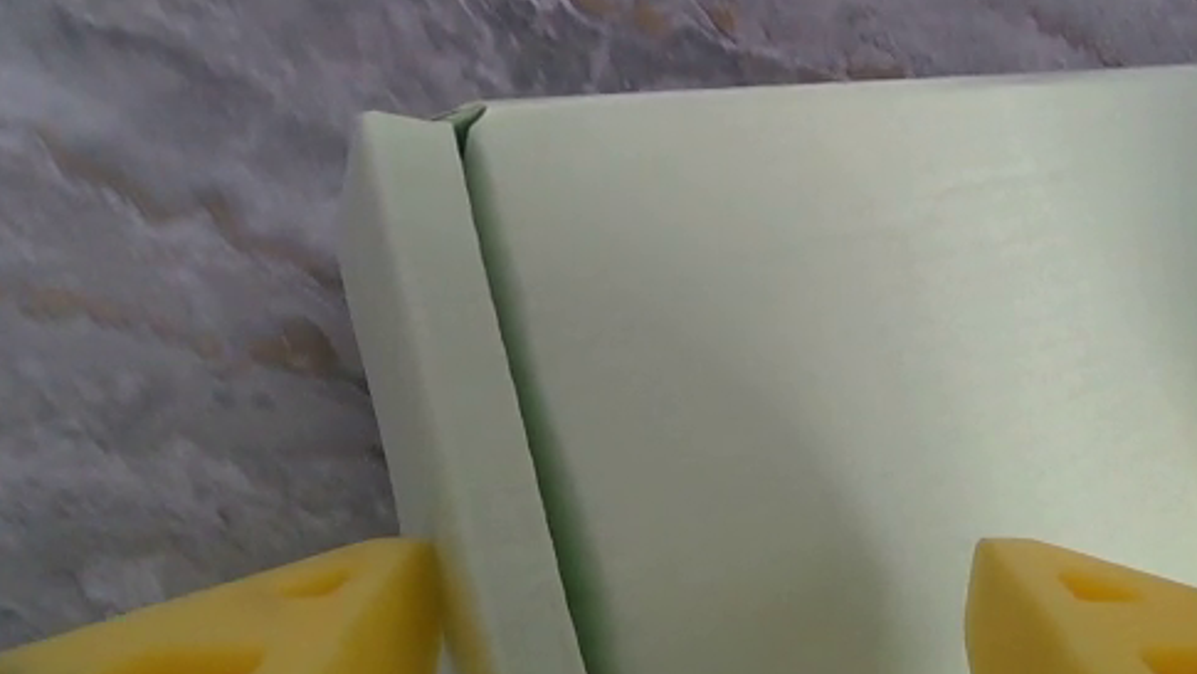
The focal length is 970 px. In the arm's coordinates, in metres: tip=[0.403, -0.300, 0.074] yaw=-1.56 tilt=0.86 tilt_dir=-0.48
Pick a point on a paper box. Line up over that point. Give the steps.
Paper box: at (724, 361)
Where the gripper would land: (695, 591)
Gap right in the picture: about 0.003 m
Gap up in the picture: about 0.023 m
Picture right, in the arm's axes = (cos(yaw), sin(yaw)) = (cos(-1.56), sin(-1.56)) = (0.011, -1.000)
Picture up, in the arm's axes = (-sin(yaw), cos(yaw)) = (1.000, 0.011)
Move = gap right * picture right + gap up * picture up = 0.003 * (0.011, -1.000) + 0.023 * (1.000, 0.011) = (0.023, -0.003) m
Target = tip + move = (0.403, -0.300) + (0.023, -0.003) = (0.426, -0.303) m
Length of the move = sqrt(0.023^2 + (-0.003)^2) = 0.023 m
Lined up before moving (within 0.02 m)? 0.023 >= 0.02, so no
